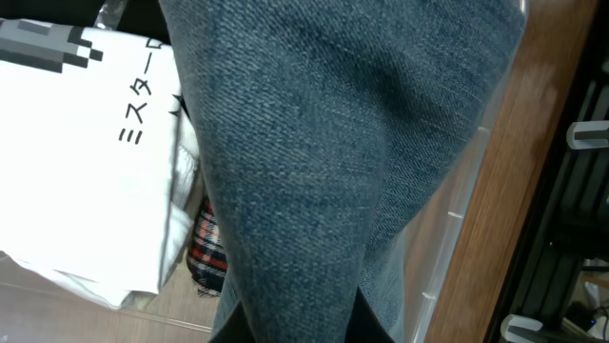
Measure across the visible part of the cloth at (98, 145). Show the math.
Actual size ~ 17.8 cm
Edges: (98, 30), (98, 303)
Size in pixels = 303 - 30 = 273 px
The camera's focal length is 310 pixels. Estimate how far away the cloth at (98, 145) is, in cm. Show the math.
Depth = focal length * actual size / size in pixels = 310 * 17.8 / 273 = 20.2 cm
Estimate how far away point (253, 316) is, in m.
0.061
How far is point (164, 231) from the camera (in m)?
0.212
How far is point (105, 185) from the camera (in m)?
0.197
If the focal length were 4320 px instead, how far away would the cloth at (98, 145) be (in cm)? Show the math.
Depth = focal length * actual size / size in pixels = 4320 * 17.8 / 273 = 281.7 cm
